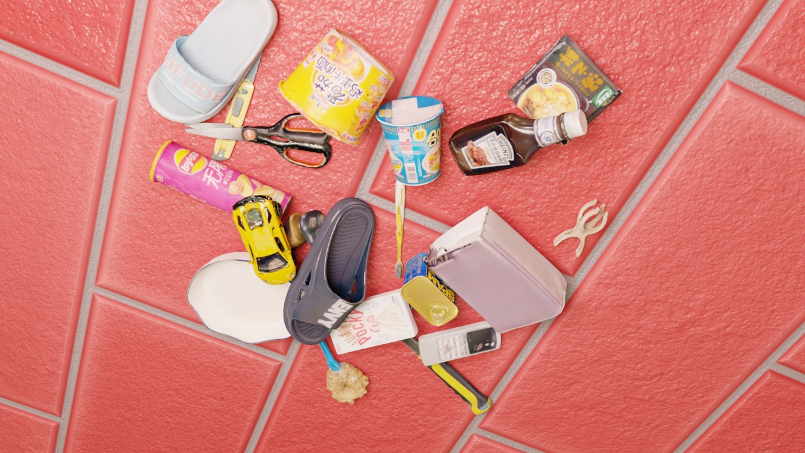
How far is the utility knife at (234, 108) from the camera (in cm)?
88.9
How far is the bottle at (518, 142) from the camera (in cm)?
82.7
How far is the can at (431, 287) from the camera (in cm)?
97.8
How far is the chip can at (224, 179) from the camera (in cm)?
92.4
